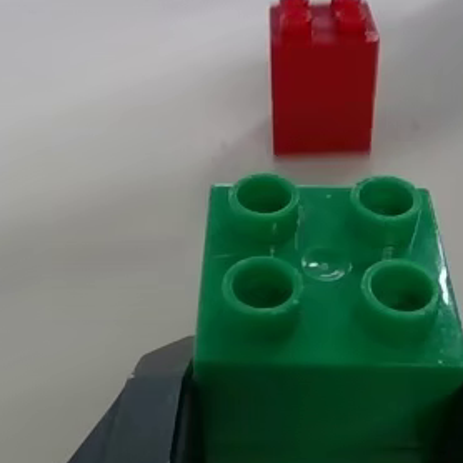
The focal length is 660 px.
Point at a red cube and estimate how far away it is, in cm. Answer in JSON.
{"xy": [322, 69], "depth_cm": 20.7}
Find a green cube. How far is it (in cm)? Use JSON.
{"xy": [328, 352], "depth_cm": 7.8}
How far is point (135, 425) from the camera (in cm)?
7.1
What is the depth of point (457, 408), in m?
0.08
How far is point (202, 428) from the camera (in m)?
0.09
